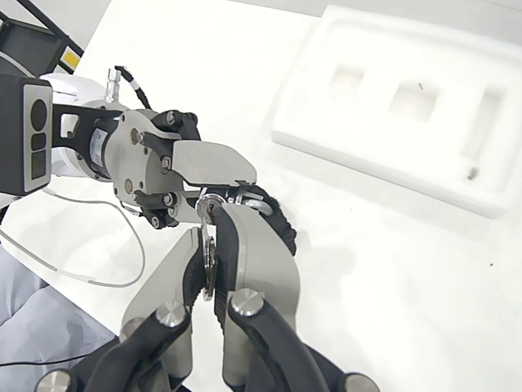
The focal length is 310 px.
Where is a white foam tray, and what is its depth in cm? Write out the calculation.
Pixel: (440, 112)
Endpoints: (390, 180), (443, 27)
Span in pixels = √((443 − 390)² + (180 − 27)²) = 162 px
Actual span ≈ 20.7 cm
Depth = focal length × actual span ÷ span in pixels = 310 × 20.7 ÷ 162 = 39.6 cm
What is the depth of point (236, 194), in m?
0.191
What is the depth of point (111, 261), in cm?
53.2
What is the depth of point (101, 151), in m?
0.260
